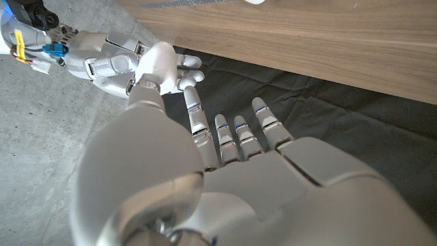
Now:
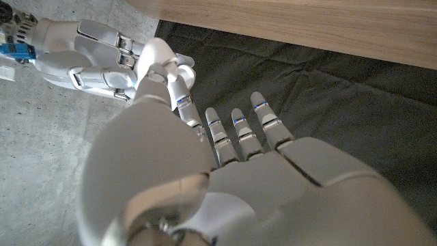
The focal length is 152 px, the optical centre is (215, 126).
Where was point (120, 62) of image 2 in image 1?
hidden
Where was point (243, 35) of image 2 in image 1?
[245, 62]
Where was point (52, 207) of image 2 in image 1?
[37, 214]
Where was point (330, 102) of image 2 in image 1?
[326, 128]
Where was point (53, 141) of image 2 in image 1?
[55, 144]
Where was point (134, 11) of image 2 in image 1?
[152, 36]
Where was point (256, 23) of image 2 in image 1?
[257, 51]
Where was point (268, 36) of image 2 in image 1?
[268, 64]
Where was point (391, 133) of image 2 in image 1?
[389, 163]
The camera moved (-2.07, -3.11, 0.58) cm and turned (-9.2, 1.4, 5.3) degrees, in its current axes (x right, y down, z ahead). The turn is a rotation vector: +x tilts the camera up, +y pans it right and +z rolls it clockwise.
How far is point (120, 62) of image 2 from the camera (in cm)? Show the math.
Same point in image 1: hidden, so can't triangulate
Depth ≈ 22.3 cm
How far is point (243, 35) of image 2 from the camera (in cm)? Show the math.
Same point in image 1: (245, 62)
Lens distortion: small, but non-square pixels can throw off triangulation
Depth ≈ 54.5 cm
